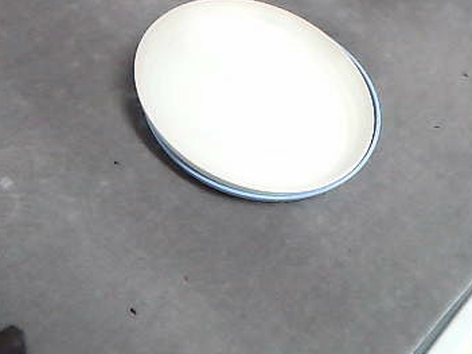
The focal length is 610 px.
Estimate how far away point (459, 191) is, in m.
0.518
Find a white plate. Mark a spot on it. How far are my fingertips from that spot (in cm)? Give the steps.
Where the fingertips would meet: at (258, 339), depth ≈ 12.3 cm
White plate: at (265, 111), depth ≈ 51.4 cm
Ahead = object depth - fingertip depth = 51.4 - 12.3 = 39.1 cm
Right of the fingertips ≈ 0.9 cm
Down from the fingertips ≈ -9.9 cm
Distance = sqrt(ahead^2 + right^2 + down^2) = sqrt(39.1^2 + 0.9^2 + (-9.9)^2) = 40.3 cm
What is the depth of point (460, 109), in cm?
57.1
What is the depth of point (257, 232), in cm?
46.2
